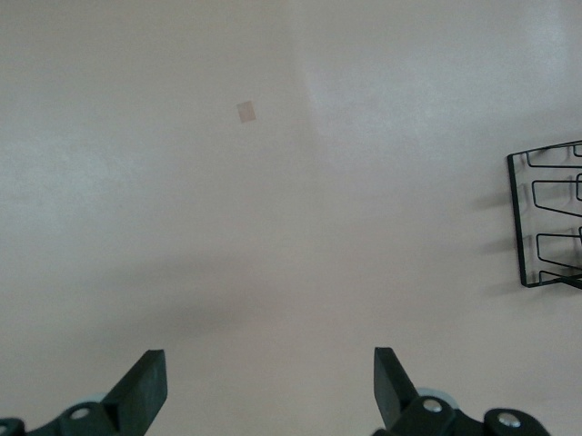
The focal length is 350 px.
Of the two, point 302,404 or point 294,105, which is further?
point 302,404

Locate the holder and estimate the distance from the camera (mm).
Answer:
(520, 222), 577 mm

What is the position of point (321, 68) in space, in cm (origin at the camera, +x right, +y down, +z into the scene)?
(4.3, -23.8, 54.4)

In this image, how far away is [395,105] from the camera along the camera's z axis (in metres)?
0.552

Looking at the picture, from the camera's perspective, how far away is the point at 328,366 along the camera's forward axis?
603mm

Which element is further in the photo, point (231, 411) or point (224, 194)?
point (231, 411)

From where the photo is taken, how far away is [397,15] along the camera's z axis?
21.10 inches

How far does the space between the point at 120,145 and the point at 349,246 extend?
400 millimetres

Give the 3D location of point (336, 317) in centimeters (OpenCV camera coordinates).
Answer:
(7.2, 16.1, 59.3)

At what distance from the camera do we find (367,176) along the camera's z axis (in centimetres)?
56.5

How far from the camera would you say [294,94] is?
54.8 centimetres

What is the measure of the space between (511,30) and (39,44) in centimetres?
72.5

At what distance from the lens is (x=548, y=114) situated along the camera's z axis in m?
0.557

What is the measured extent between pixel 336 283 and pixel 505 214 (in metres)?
0.301

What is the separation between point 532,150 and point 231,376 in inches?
24.51

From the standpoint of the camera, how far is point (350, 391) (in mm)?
609

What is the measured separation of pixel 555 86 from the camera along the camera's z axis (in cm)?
55.2
